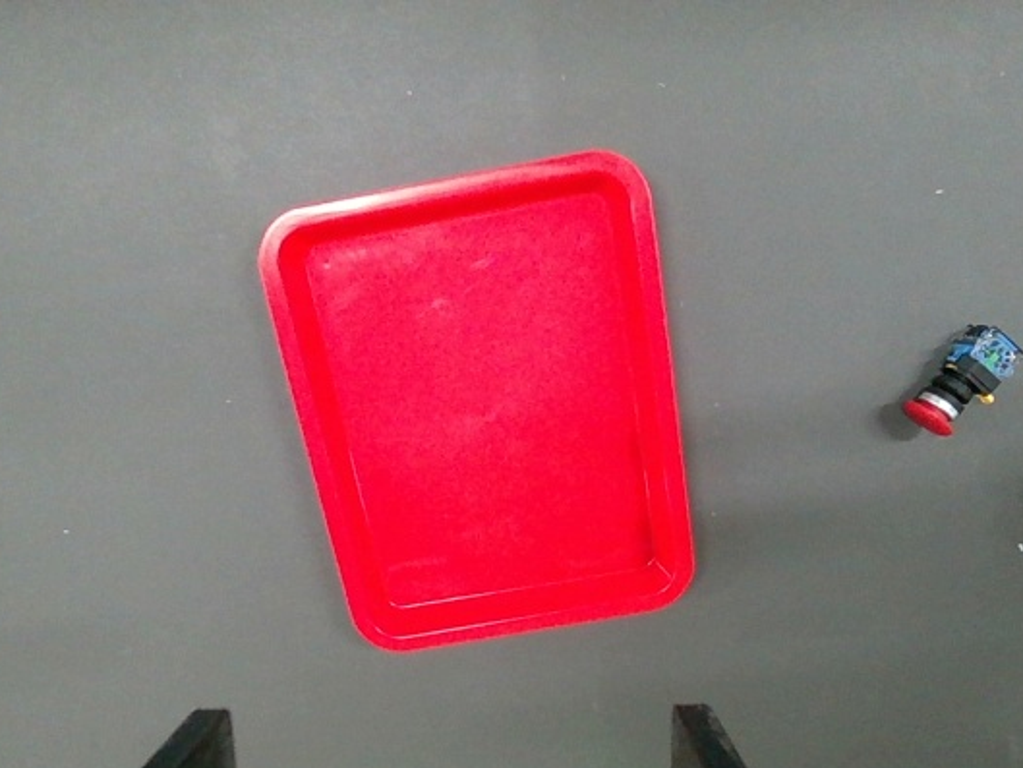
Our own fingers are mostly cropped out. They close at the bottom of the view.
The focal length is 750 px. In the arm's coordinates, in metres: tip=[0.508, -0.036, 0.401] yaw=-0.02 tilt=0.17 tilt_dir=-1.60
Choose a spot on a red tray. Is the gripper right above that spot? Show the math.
Red tray: pixel (478, 397)
Going straight down, the gripper lands at: (489, 416)
Error right in the image ≈ -0.007 m
Error up in the image ≈ 0.014 m
Image right, in the arm's axes = (cos(yaw), sin(yaw)) = (cos(-0.02), sin(-0.02)) = (1.000, -0.020)
Image up, in the arm's axes = (-sin(yaw), cos(yaw)) = (0.020, 1.000)
Move = error right × image right + error up × image up = -0.007 × (1.000, -0.020) + 0.014 × (0.020, 1.000) = (-0.007, 0.014) m
Target = tip + move = (0.508, -0.036) + (-0.007, 0.014) = (0.501, -0.022) m
Length of the move = √((-0.007)² + 0.014²) = 0.016 m
Lined up (within 0.02 m)? 0.016 < 0.02, so yes
